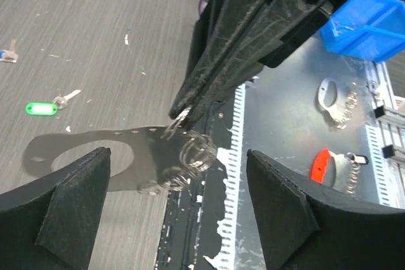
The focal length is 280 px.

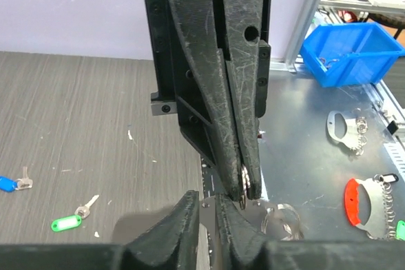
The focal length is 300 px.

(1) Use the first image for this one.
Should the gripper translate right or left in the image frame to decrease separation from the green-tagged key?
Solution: left
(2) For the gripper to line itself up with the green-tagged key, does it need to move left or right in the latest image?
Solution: left
